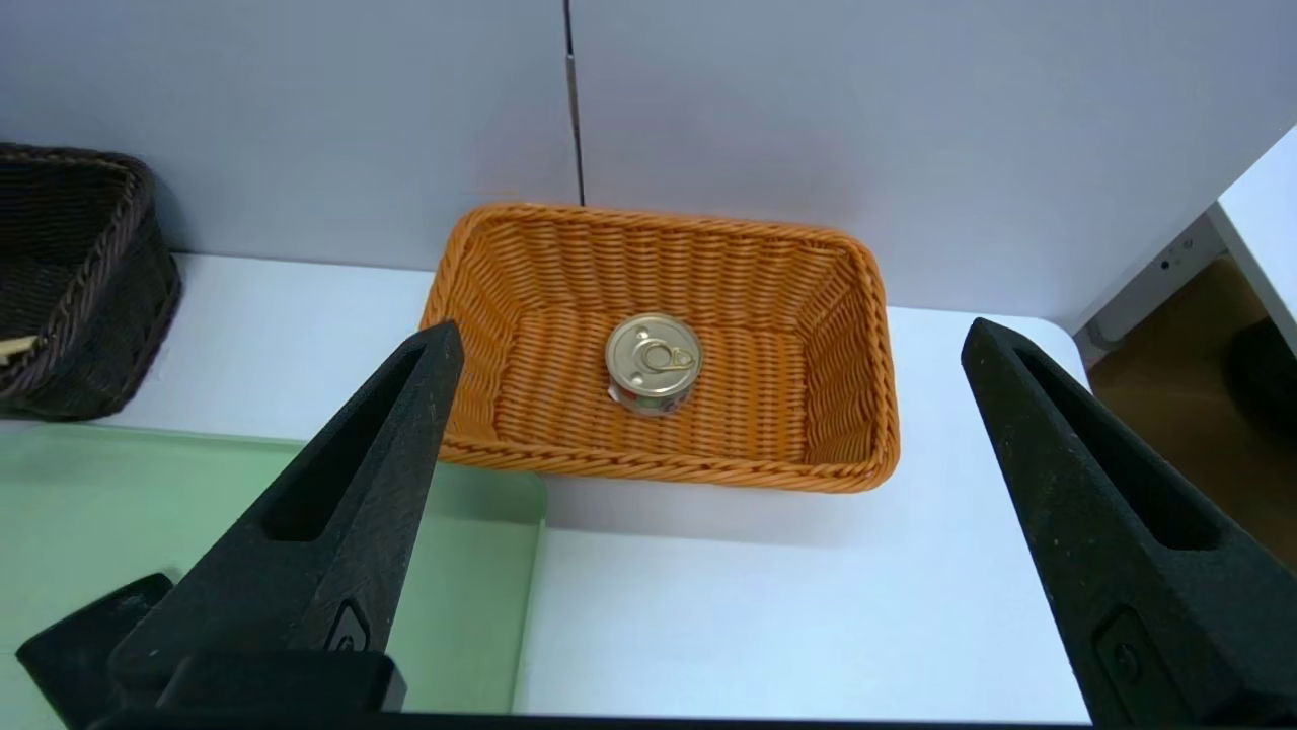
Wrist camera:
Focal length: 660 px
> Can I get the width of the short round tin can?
6.5 centimetres
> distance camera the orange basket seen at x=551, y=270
49.7 centimetres
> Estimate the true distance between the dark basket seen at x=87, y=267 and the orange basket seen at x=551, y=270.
29.1 centimetres
